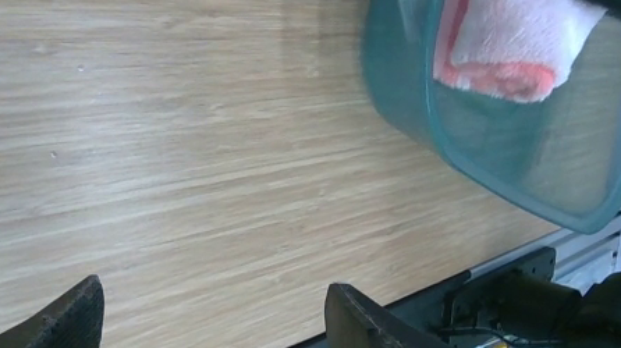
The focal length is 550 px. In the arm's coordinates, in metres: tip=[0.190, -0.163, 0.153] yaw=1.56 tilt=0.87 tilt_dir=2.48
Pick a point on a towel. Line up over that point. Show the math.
Towel: at (515, 35)
Going straight down, the gripper lands at: (45, 204)
Error right in the image ~ 0.213 m
Error up in the image ~ 0.083 m
Image right, in the arm's axes = (cos(yaw), sin(yaw)) = (cos(1.56), sin(1.56)) = (0.011, 1.000)
Image up, in the arm's axes = (-sin(yaw), cos(yaw)) = (-1.000, 0.011)
Move = error right * image right + error up * image up = 0.213 * (0.011, 1.000) + 0.083 * (-1.000, 0.011) = (-0.081, 0.214) m
Goal = tip + move = (0.190, -0.163) + (-0.081, 0.214) = (0.109, 0.051) m
Length of the move = sqrt((-0.081)**2 + 0.214**2) = 0.229 m
Lined up to begin with (within 0.02 m)? 0.229 >= 0.02, so no
